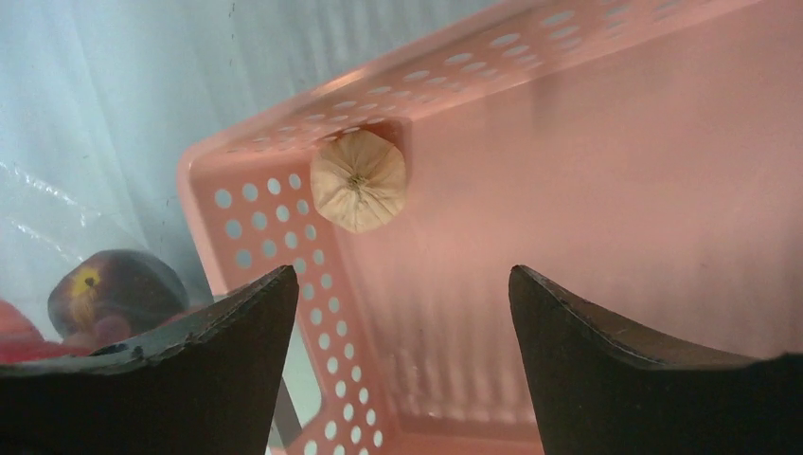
Q: Quick check: fingertips to the dark round fruit, along the approach axis, how far?
A: 0.053m
B: 0.101m
C: 0.193m
A: A
Q: In this wrist-cam shot, is the dark round fruit right of the fingers?
A: No
B: Yes
A: A
